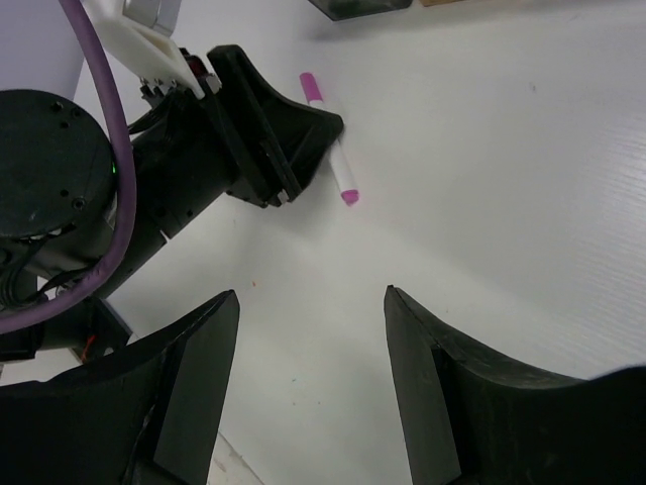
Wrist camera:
Pixel (250, 341) closer than 240 millimeters to the lens? (yes/no) no
Could you work out the distance between pixel (418, 394) and pixel (513, 246) in millimeters? about 165 millimeters
How much further from the lens than pixel (418, 394) is pixel (223, 182) in millimeters? about 145 millimeters
Work out how far pixel (485, 186) is from the camera's viewpoint. (Unit: millimeters) about 245 millimeters
Estimate how far pixel (190, 273) lies from pixel (223, 182) in the physical scene. (Unit: millimeters) about 203 millimeters
Identify the one closer to the camera: pixel (368, 51) or pixel (513, 246). pixel (513, 246)
How far into the scene is pixel (190, 273), counting from the camera in millimeters? about 416 millimeters
Estimate the true distance between pixel (250, 341) and pixel (368, 51). (Unit: millimeters) about 259 millimeters
